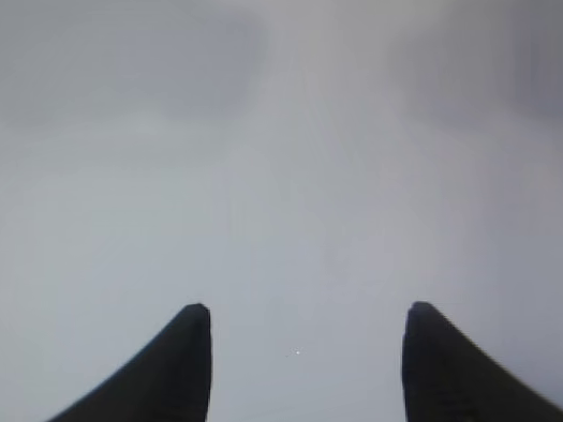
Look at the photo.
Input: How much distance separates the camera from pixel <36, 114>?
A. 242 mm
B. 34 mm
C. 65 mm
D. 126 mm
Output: A
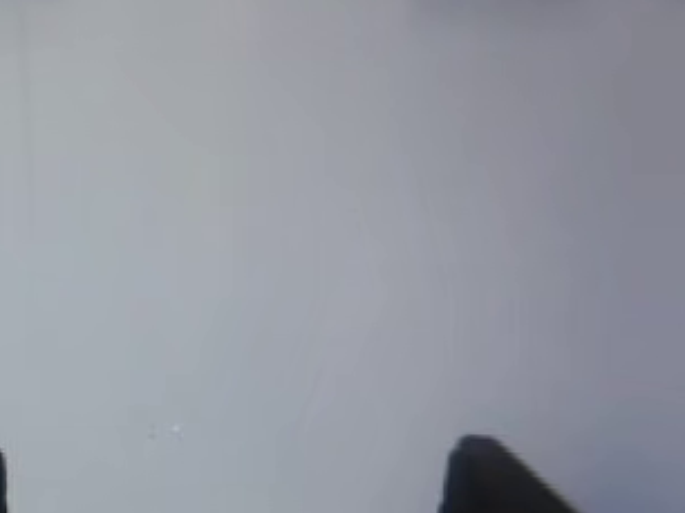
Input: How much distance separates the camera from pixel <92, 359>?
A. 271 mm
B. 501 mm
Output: A
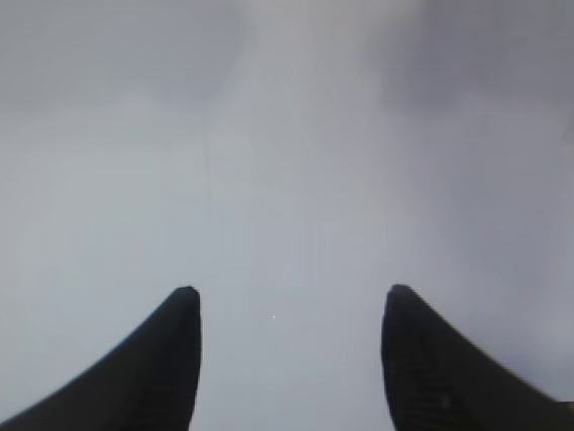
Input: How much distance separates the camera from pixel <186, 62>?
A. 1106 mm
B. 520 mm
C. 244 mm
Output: C
